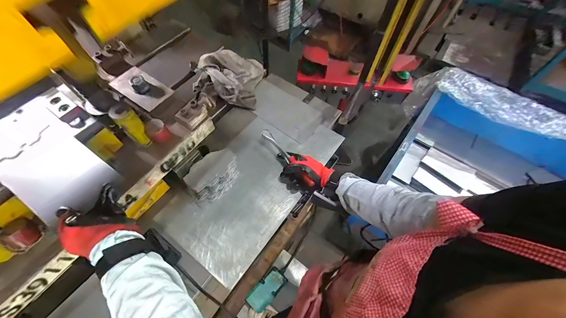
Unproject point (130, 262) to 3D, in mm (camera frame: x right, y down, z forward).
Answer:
(-193, 131, 304)

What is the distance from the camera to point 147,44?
94.7cm

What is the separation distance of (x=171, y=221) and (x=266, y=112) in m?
0.417

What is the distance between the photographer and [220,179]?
596mm

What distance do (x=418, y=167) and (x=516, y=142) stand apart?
51.1 cm

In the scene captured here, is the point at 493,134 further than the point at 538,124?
Yes

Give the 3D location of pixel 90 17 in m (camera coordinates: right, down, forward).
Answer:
(-0.148, -0.109, 0.185)

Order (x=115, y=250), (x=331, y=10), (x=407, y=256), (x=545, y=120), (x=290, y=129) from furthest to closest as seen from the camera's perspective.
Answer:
(x=331, y=10) → (x=545, y=120) → (x=290, y=129) → (x=115, y=250) → (x=407, y=256)

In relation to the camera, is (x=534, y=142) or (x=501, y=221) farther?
(x=534, y=142)

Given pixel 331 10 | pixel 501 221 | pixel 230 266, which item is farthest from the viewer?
pixel 331 10

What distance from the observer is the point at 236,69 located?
800 mm

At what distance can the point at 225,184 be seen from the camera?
2.029 ft

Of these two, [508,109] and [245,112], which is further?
[508,109]

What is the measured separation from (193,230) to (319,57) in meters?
0.963

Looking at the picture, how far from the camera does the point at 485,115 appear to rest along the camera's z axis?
127.5cm

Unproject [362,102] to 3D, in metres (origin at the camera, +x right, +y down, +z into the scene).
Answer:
(0.464, -0.329, 1.401)

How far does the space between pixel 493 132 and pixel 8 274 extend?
193.1 cm

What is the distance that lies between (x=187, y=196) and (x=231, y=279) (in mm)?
229

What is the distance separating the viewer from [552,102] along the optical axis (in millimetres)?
1957

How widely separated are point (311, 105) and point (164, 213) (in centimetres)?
53.4

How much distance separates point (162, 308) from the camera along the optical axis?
273mm

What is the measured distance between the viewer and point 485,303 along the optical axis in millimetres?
188

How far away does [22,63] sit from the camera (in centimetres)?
16.6
